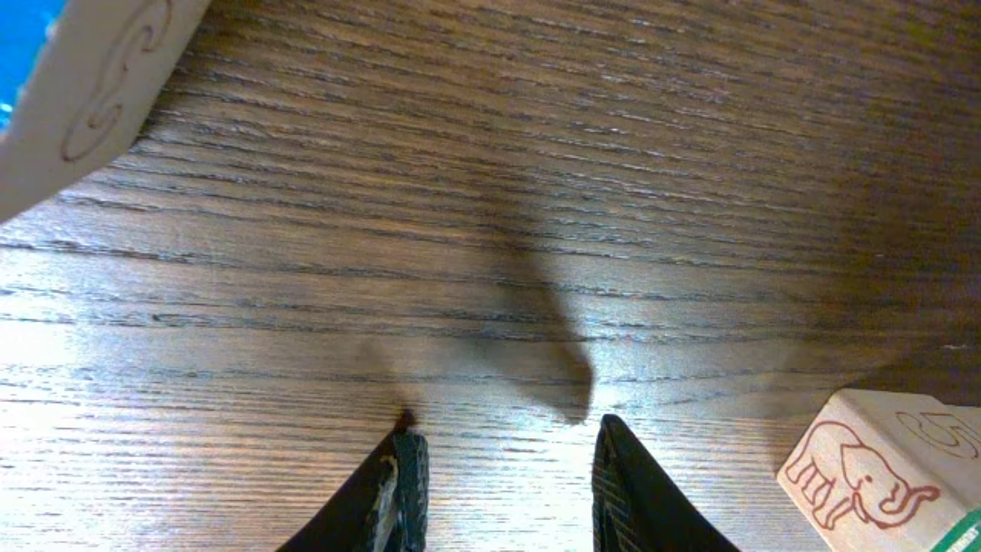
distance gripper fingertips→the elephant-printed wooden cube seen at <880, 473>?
7.9 cm
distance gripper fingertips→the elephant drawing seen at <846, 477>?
7.8 cm
